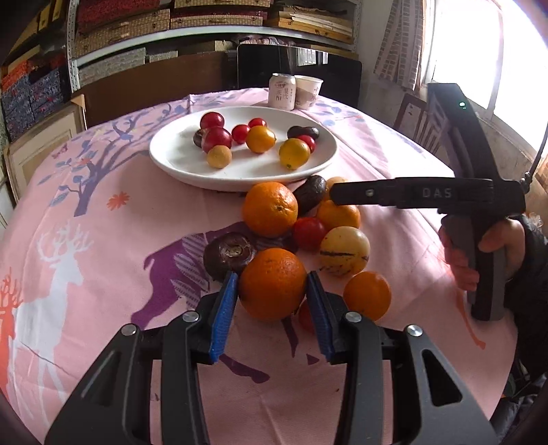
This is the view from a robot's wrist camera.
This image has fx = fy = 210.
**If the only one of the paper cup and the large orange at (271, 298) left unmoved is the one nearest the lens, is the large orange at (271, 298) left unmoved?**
yes

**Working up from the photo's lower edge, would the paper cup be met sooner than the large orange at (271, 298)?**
no

